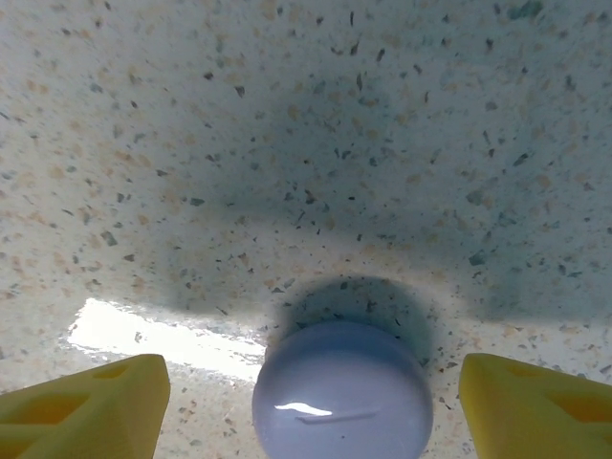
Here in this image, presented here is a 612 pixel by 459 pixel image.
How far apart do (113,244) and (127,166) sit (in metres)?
0.02

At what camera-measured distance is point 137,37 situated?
0.09 m

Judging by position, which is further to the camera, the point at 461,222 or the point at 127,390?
the point at 461,222

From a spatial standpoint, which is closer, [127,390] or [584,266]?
[127,390]

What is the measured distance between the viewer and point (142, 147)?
9.8 centimetres

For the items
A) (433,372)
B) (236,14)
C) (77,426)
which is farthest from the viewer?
(433,372)

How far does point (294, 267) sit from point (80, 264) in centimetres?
6.2

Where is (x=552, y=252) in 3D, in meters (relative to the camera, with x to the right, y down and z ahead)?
(0.066, 0.005, 0.100)

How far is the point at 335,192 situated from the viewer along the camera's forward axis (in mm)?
99

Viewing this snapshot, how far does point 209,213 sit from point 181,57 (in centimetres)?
4.0

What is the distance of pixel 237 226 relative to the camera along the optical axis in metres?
0.10

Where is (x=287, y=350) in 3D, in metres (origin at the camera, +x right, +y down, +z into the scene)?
(-0.005, 0.031, 0.098)

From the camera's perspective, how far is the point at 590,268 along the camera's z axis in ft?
0.33

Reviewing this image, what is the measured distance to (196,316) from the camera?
11.1 cm

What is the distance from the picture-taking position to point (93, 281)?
0.358 ft

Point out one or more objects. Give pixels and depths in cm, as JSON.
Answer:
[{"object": "round lavender charging case", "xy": [340, 391], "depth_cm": 9.2}]

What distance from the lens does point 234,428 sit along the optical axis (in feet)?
0.40

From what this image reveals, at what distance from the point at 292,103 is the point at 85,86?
0.05 meters
